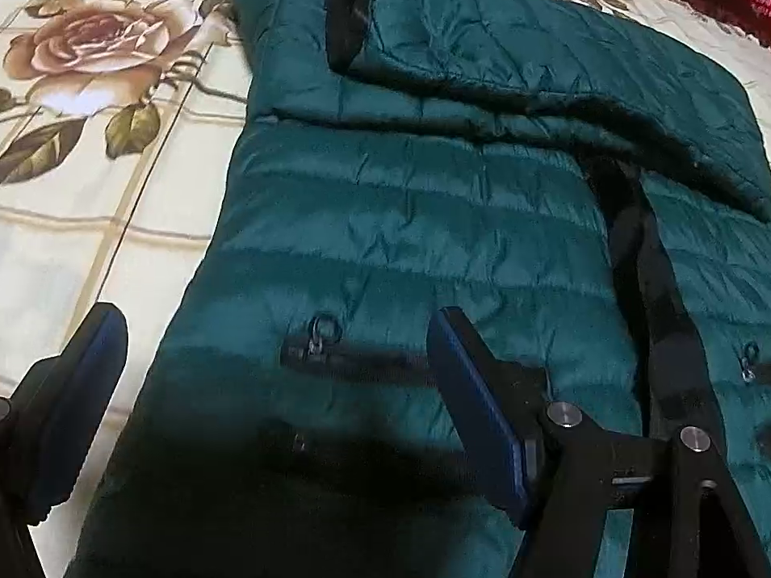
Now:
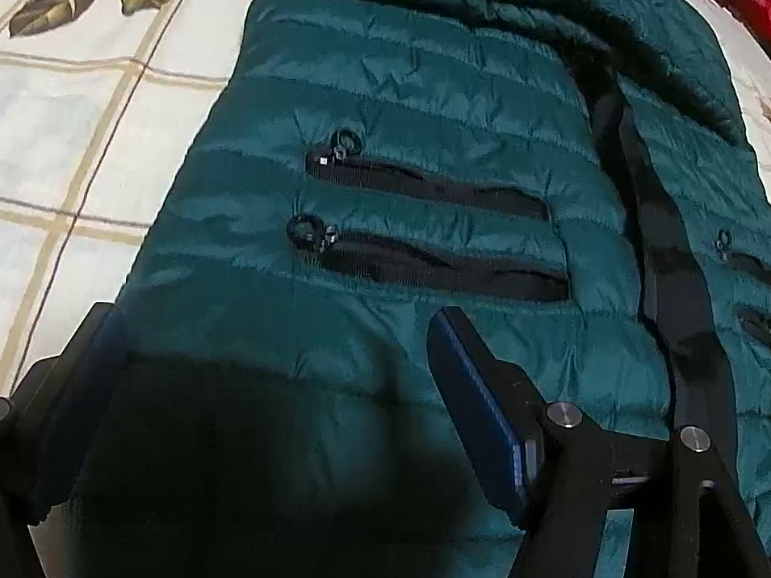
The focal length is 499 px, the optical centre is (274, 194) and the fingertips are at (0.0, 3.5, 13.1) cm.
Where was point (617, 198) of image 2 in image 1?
[628, 345]
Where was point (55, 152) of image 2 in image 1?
[38, 328]
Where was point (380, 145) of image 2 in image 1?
[362, 327]
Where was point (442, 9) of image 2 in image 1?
[445, 130]
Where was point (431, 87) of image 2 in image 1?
[426, 242]
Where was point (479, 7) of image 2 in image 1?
[486, 125]
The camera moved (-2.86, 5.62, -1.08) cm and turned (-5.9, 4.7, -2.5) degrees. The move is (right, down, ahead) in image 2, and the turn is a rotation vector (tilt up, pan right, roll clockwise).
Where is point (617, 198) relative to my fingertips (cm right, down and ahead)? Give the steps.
In image 1: (628, 345)
Lens distortion: too large to triangulate
Depth by eye: about 21.0 cm
Right of the camera: about 17.4 cm
Down from the camera: about 0.2 cm
From the fingertips = (right, down, depth) - fingertips = (17.4, 0.2, 21.0) - (0.0, 3.5, 13.1) = (17.4, -3.3, 7.9) cm
Between the fingers? no
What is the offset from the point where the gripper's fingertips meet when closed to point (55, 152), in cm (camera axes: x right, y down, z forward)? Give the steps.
In image 1: (38, 328)
Lens distortion: too large to triangulate
Depth by eye: about 21.9 cm
Right of the camera: about -10.4 cm
Down from the camera: about -2.0 cm
From the fingertips = (right, down, depth) - fingertips = (-10.4, -2.0, 21.9) - (0.0, 3.5, 13.1) = (-10.4, -5.5, 8.8) cm
Between the fingers? no
